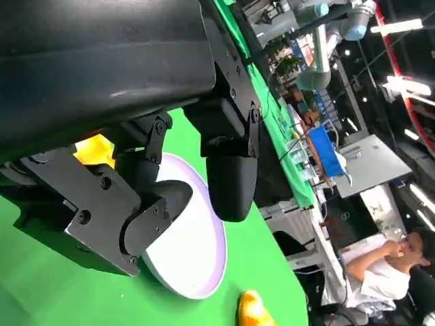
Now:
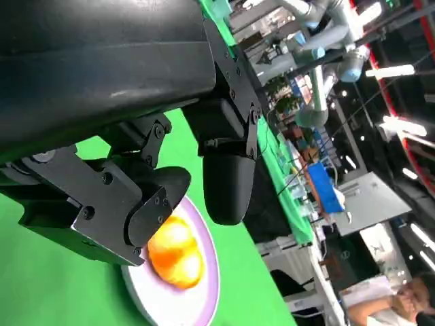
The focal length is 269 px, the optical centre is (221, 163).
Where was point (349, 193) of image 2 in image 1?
[350, 156]
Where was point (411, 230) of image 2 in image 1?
[410, 190]
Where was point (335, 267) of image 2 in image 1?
[335, 227]
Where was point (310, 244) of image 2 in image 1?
[312, 207]
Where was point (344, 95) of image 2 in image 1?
[347, 54]
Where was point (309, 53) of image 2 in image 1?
[312, 11]
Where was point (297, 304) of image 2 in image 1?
[298, 263]
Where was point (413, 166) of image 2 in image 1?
[415, 126]
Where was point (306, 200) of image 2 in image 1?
[308, 164]
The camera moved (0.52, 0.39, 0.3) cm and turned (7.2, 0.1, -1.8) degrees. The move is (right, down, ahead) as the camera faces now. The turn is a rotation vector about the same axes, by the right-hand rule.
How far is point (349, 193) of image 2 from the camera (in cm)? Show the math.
Same point in image 1: (350, 156)
Lens distortion: small
Without the rotation = (350, 156) rotated by (-7.2, -0.1, 1.8) degrees = (350, 194)
Shift in x = 350 - 349 = 1 px, too small to triangulate
Depth by eye ~ 163.1 cm
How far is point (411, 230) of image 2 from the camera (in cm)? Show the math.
Same point in image 1: (410, 190)
Lens distortion: small
Without the rotation = (410, 190) rotated by (-7.2, -0.1, 1.8) degrees = (412, 231)
Shift in x = 412 - 411 = 1 px, too small to triangulate
Depth by eye ~ 421.0 cm
